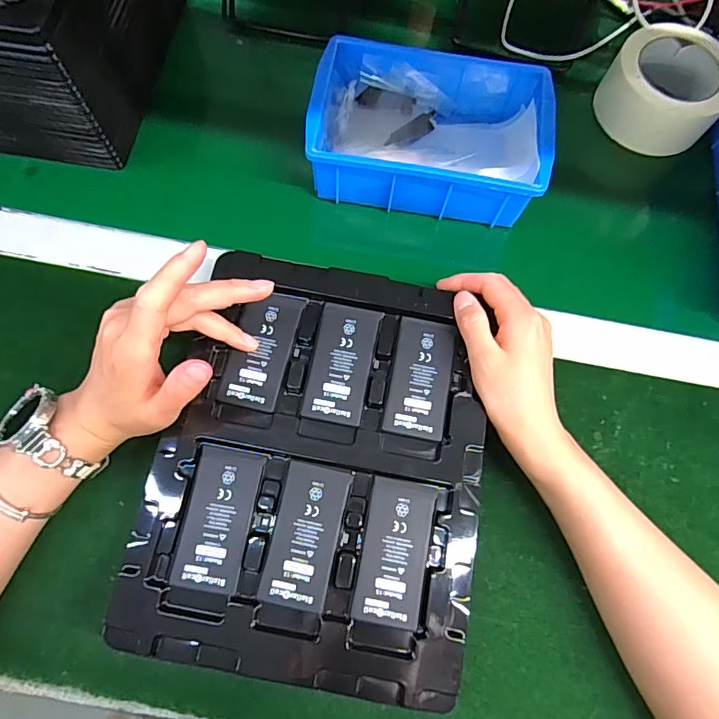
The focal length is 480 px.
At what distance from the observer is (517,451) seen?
0.333 meters

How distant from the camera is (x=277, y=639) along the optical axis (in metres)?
0.294

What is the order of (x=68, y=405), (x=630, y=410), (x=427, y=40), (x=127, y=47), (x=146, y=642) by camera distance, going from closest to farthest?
(x=146, y=642)
(x=68, y=405)
(x=630, y=410)
(x=127, y=47)
(x=427, y=40)

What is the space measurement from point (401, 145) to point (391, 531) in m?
0.335

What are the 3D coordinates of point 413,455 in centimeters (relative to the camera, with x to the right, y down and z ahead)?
(3.7, 6.7, 33.4)

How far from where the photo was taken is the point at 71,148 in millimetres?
413

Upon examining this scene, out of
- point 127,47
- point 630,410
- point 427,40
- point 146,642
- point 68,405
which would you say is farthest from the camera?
point 427,40

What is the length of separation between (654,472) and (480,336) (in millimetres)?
184

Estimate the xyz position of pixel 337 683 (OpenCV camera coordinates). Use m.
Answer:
(-0.013, 0.194, 0.289)

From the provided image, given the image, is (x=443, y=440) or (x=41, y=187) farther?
(x=41, y=187)

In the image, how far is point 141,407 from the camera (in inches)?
11.62

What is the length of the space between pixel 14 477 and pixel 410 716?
0.301m

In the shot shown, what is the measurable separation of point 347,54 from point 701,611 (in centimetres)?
49.5

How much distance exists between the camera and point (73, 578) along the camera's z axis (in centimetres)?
33.6

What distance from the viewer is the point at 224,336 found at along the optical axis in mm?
334

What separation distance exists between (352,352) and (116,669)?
26.6 cm

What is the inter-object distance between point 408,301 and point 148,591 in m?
0.259

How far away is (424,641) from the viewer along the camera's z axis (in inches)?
11.68

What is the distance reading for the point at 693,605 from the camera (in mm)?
290

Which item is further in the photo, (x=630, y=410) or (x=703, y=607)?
(x=630, y=410)

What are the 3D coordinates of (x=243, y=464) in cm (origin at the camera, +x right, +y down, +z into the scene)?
(-7.9, 7.2, 32.8)

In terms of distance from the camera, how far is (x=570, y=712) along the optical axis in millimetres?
323
